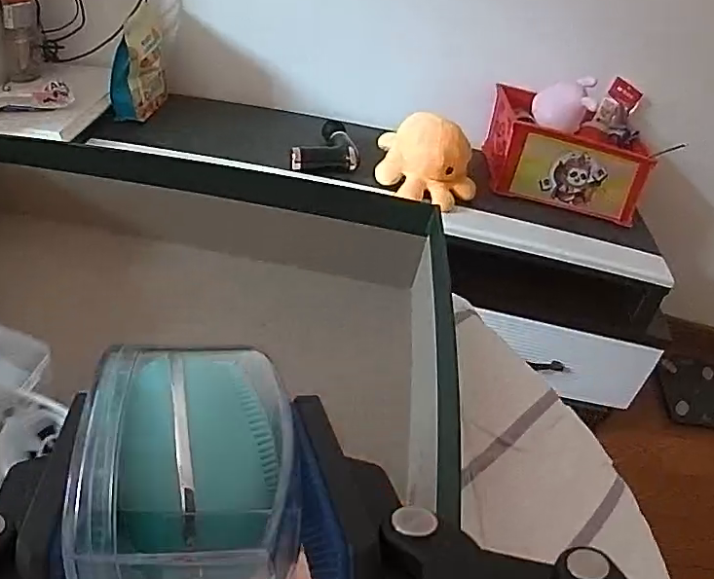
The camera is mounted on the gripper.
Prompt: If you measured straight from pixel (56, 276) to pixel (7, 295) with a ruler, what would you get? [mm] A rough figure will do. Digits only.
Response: 30

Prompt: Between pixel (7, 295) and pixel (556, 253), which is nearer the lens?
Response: pixel (7, 295)

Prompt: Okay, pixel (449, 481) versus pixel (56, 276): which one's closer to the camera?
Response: pixel (449, 481)

